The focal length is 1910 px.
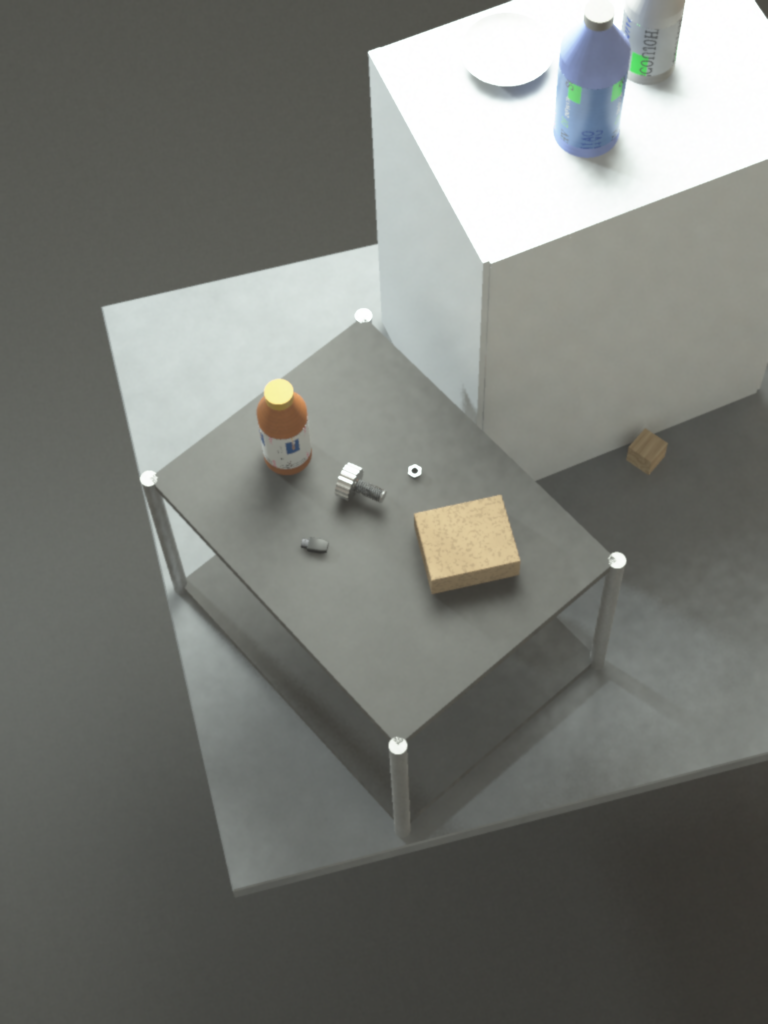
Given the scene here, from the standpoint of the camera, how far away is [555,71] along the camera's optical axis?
2.02 meters

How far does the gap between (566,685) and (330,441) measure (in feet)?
1.42

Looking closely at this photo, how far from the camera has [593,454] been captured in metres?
2.42

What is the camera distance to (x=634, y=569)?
2.36 metres

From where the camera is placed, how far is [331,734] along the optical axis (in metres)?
2.25

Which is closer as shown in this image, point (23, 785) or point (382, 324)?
point (382, 324)

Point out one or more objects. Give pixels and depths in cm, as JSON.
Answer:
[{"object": "block", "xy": [646, 451], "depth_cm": 238.9}, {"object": "box", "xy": [466, 544], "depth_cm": 201.1}]

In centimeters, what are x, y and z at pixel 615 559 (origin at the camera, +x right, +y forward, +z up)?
(24.7, 203.8, -5.1)

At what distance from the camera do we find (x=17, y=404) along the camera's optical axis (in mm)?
3553

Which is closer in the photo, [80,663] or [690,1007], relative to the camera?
[690,1007]

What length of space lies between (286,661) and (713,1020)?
45.41 inches

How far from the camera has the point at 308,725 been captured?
7.449ft

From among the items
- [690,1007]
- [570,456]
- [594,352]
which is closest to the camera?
[594,352]

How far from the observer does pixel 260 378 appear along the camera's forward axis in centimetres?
249.0

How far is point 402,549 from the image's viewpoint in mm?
2050

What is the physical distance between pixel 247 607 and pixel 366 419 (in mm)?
337

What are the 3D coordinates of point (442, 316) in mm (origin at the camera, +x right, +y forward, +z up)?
(67, 2177, 223)

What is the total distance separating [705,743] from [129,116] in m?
2.11
